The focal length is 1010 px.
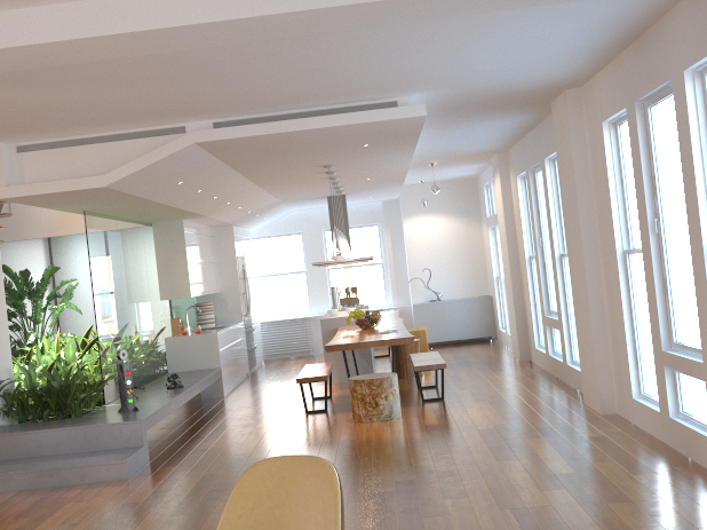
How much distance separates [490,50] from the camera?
649 centimetres

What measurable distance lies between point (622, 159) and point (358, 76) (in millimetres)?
2298

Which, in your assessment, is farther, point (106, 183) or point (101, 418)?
point (101, 418)

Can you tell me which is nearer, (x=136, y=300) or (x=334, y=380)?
(x=136, y=300)

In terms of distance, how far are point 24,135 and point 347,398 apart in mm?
4972

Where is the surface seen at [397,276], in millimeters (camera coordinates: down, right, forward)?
(198, 757, 17608)

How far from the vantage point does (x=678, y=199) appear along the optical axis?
6.42 meters

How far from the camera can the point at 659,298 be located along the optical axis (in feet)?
22.6

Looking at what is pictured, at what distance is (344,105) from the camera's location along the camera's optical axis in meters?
7.90

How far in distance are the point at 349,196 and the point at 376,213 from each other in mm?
2228

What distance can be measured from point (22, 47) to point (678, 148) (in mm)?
3901

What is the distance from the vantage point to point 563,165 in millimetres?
8922

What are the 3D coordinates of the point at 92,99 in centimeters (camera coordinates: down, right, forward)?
(-108, -170, 654)

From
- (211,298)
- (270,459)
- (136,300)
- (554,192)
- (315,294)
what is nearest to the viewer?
(270,459)

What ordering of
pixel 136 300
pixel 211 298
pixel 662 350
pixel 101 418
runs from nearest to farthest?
pixel 662 350 → pixel 101 418 → pixel 136 300 → pixel 211 298

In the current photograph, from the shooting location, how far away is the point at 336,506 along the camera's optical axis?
3.67 m

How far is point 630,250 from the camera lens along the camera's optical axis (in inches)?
302

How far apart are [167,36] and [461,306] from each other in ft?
40.4

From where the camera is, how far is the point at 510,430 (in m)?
8.17

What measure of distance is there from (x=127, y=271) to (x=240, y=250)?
463 cm

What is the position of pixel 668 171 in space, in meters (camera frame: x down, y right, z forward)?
(-0.60, 2.01, 6.57)

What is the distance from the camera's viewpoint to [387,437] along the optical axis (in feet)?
27.7

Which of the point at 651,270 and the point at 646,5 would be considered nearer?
the point at 646,5
